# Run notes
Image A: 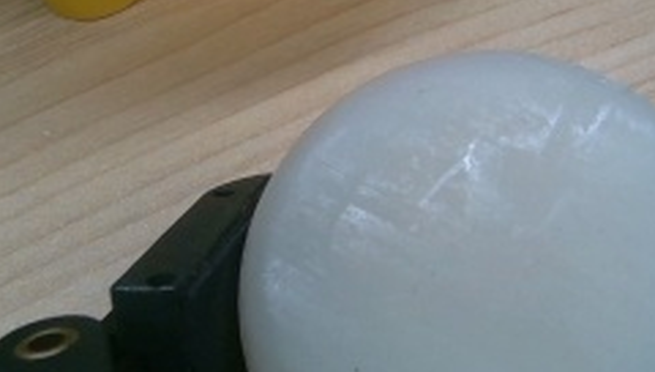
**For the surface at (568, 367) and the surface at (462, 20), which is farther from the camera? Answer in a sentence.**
Ranking the surface at (568, 367) and the surface at (462, 20) by depth, the farther comes out as the surface at (462, 20).

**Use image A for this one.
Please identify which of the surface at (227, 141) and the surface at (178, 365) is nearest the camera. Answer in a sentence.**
Comparing how far the surface at (227, 141) and the surface at (178, 365) are from the camera, the nearer is the surface at (178, 365).

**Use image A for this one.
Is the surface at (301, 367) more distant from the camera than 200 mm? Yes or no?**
no

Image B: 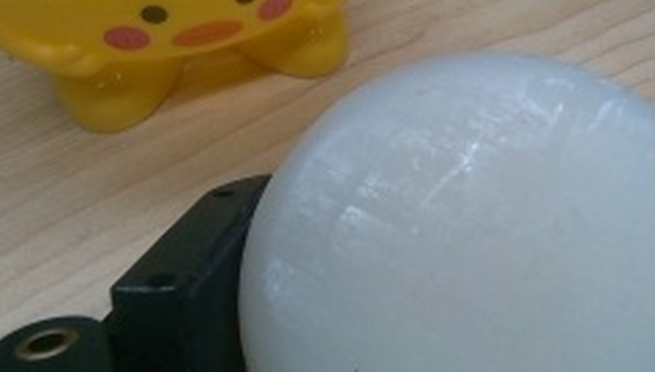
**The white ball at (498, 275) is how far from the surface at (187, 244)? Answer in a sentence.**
A string stretched from the surface at (187, 244) to the white ball at (498, 275) would measure 39 mm.

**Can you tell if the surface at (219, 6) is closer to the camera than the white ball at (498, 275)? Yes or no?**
no

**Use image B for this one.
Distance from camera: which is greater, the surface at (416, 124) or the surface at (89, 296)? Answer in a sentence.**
Depth comparison of the surface at (416, 124) and the surface at (89, 296): the farther is the surface at (89, 296).

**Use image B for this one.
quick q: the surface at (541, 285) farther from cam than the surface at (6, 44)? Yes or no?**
no

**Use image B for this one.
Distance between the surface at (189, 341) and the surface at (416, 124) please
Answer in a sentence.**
The 3D distance between the surface at (189, 341) and the surface at (416, 124) comes to 37 mm.

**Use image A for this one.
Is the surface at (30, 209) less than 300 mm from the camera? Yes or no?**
yes

